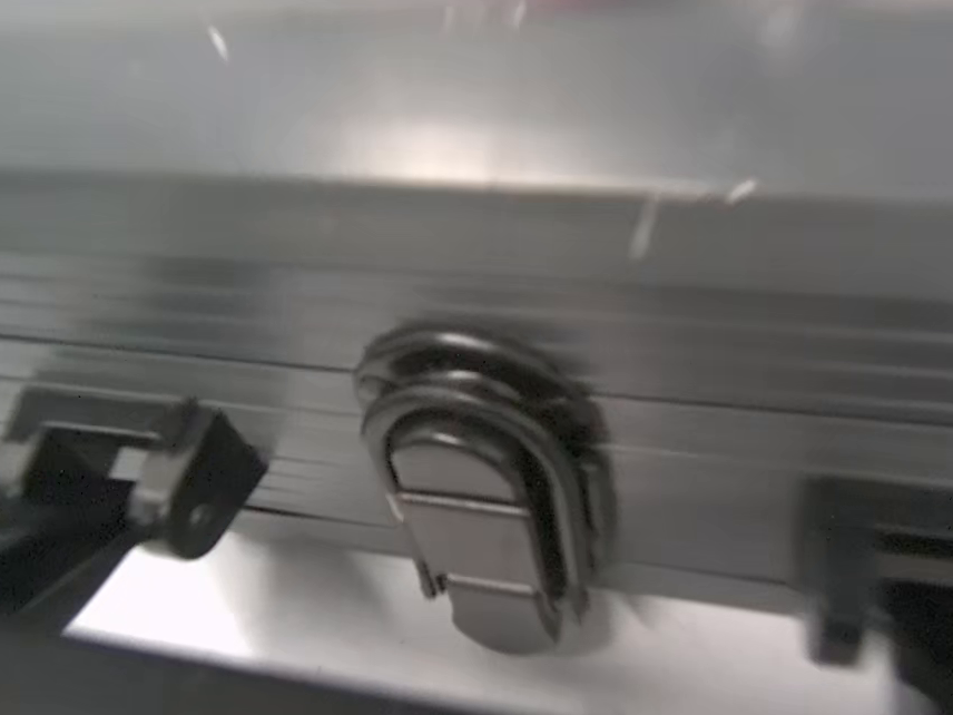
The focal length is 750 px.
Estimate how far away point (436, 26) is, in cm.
7.1
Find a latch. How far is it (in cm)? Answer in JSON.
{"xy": [474, 428], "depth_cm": 8.0}
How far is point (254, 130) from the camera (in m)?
0.068
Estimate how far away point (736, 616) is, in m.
0.140
